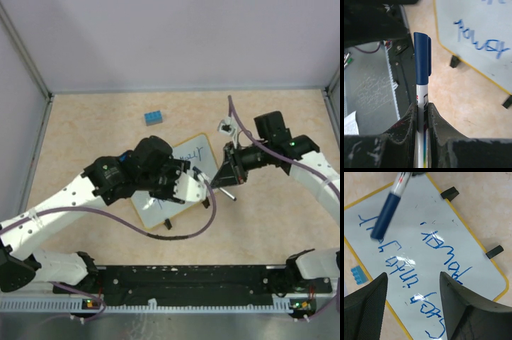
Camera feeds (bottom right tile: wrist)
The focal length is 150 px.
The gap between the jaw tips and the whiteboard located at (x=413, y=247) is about 0.131 m.
